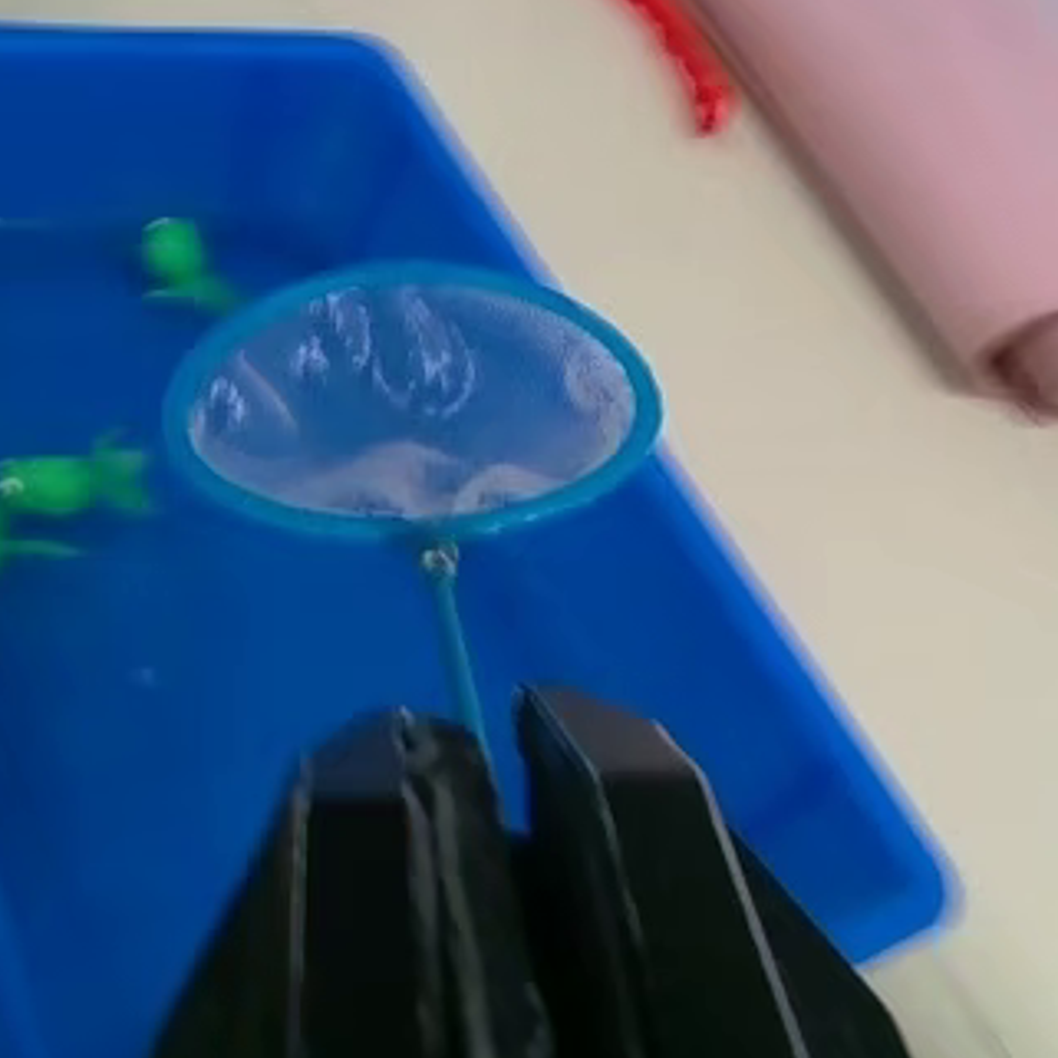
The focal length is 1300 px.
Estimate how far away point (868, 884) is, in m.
0.279
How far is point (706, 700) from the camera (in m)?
0.308
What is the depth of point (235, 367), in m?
0.205
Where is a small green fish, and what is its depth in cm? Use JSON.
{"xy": [176, 252], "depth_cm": 36.9}
